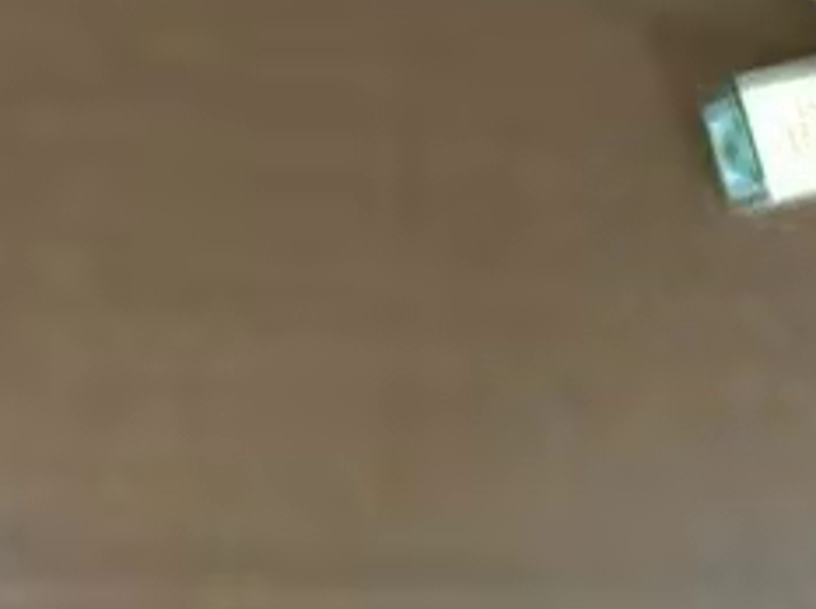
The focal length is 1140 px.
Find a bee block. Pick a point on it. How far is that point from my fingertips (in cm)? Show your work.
Where the fingertips would meet: at (353, 597), depth ≈ 9.5 cm
Bee block: at (786, 124), depth ≈ 29.7 cm
Forward = object depth − fingertip depth = 29.7 − 9.5 = 20.2 cm
Right of the fingertips ≈ 11.1 cm
Down from the fingertips ≈ -5.2 cm
Distance = √(forward² + right² + down²) = √(20.2² + 11.1² + (-5.2)²) = 23.6 cm
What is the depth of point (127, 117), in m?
0.319
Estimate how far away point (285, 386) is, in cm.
30.9
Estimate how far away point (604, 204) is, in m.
0.322
